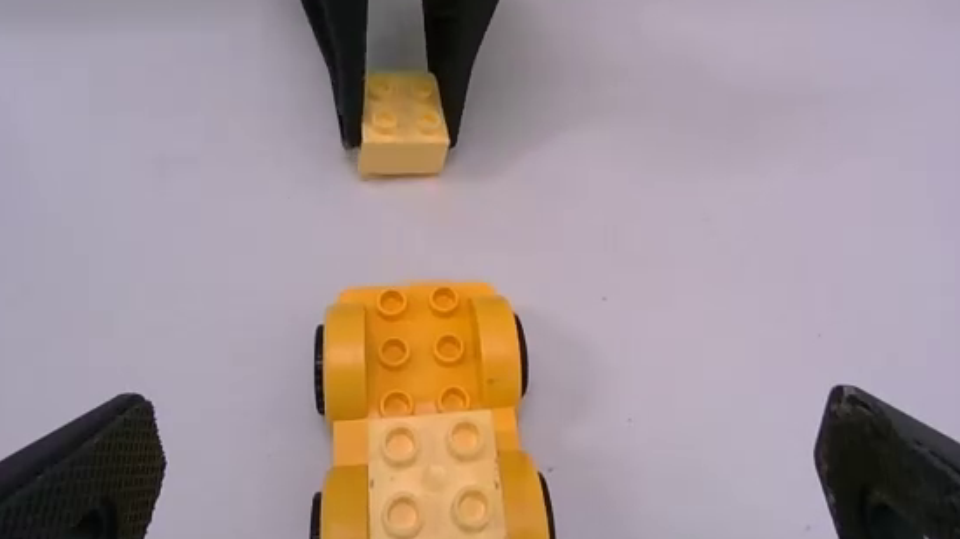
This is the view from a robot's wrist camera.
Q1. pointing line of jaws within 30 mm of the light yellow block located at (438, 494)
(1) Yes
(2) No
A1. (2) No

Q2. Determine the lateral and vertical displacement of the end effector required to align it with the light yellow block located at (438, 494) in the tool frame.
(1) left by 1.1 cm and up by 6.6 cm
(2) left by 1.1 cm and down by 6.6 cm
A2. (2) left by 1.1 cm and down by 6.6 cm

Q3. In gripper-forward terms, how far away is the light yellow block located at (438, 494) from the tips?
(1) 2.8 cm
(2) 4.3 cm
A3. (2) 4.3 cm

